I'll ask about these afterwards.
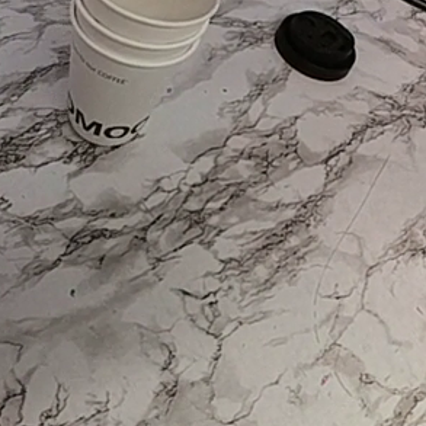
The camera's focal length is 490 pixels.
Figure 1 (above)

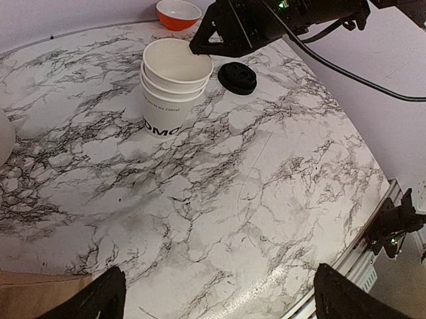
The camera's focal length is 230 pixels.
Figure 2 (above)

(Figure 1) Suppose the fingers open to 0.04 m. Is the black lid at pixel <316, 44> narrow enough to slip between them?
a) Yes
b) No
b)
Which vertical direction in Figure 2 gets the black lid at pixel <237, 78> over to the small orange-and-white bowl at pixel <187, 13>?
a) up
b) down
a)
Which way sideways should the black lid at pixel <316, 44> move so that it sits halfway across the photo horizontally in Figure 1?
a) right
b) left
b)
